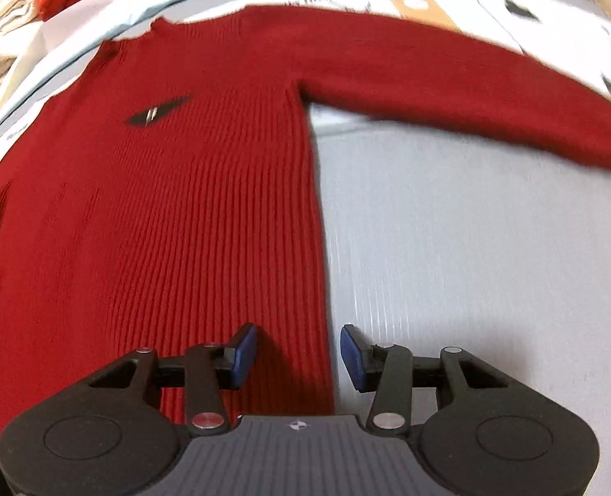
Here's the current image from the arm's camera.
If you measured from the camera, would pixel (222, 320) or pixel (224, 168) be closer?

pixel (222, 320)

How much extra depth does pixel (420, 88) have over pixel (535, 203), in centimetres? Number only.

3.4

How far is pixel (311, 430) from where the picture was taken, in centimetres? Number only.

5.3

Tell me the distance from the viewpoint to pixel (437, 193). In centimetres, please. Number only.

17.9

